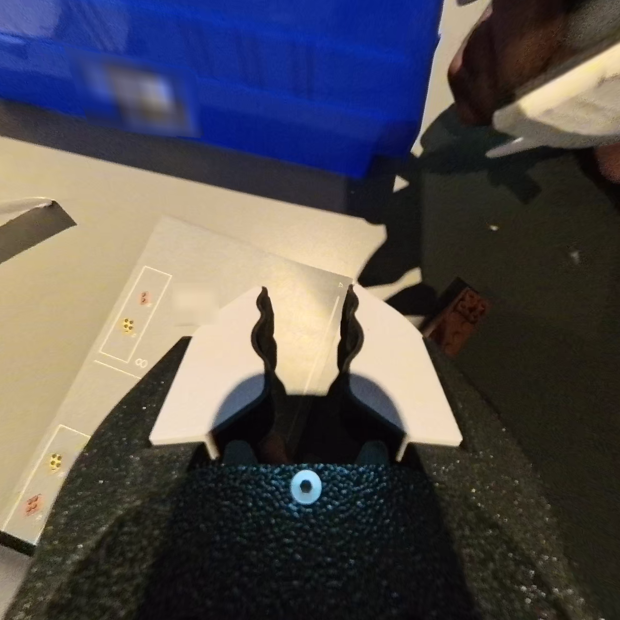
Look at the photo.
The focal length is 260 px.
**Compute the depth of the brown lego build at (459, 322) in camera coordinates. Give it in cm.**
13.9 cm

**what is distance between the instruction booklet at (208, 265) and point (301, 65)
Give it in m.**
0.107 m

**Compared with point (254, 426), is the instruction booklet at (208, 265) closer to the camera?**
No

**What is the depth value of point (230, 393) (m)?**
0.071 m

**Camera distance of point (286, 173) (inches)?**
6.9 in

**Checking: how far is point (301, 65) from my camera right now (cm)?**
10.9 cm

